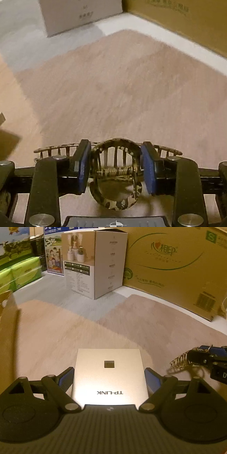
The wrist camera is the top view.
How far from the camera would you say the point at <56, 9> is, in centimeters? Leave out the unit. 34.0
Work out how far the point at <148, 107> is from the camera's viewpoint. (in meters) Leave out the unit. 0.242
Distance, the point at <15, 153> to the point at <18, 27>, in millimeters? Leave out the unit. 275
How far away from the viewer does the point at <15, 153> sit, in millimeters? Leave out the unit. 215
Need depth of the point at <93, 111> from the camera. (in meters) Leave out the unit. 0.245
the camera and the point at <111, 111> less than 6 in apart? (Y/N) N.
